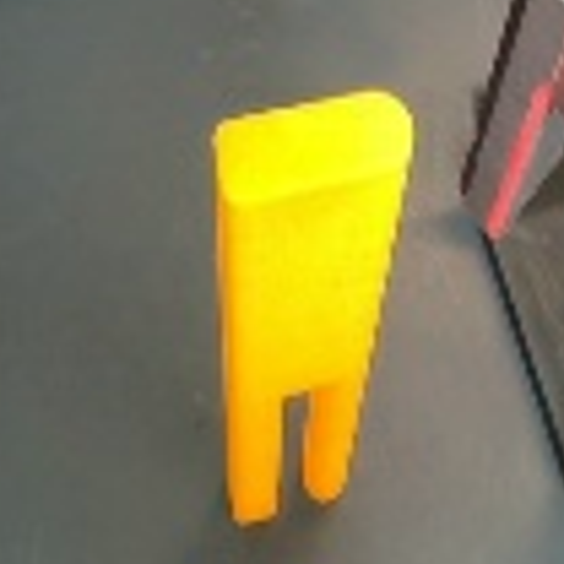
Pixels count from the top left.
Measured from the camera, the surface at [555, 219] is 333mm away.
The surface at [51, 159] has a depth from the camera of 343mm.
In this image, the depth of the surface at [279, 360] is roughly 209mm.
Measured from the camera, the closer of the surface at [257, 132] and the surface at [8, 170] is the surface at [257, 132].
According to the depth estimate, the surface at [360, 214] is 173mm from the camera.
